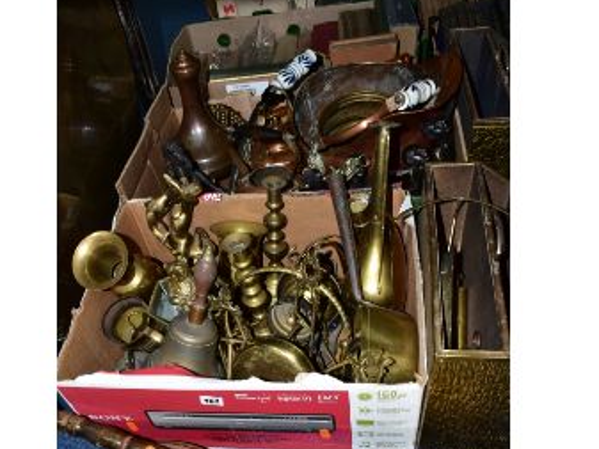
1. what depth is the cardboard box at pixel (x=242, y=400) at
It's roughly 93.1 centimeters from the lens.
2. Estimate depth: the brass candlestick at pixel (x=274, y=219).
Looks like 108.2 centimeters.
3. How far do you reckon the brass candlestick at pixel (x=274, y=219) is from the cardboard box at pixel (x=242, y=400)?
approx 30.9 centimeters
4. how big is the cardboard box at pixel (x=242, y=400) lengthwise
51.8 centimeters, roughly.
